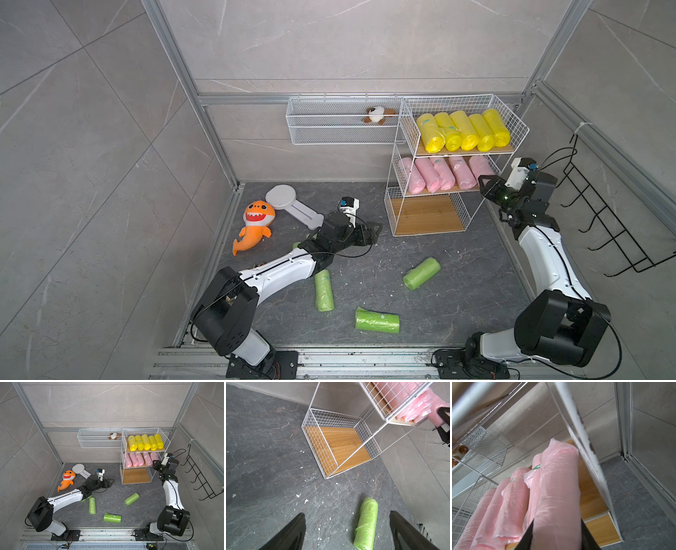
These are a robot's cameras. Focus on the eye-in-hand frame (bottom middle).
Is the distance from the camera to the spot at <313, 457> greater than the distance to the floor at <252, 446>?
yes
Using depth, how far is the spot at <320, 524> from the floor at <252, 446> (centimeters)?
24.6 cm
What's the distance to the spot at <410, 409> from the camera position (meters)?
The camera is 0.179 m from the spot at <410, 409>.
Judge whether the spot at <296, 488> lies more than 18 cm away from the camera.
yes
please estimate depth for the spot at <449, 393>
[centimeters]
The spot at <449, 393> sits about 38.0 cm away.
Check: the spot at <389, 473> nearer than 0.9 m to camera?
yes
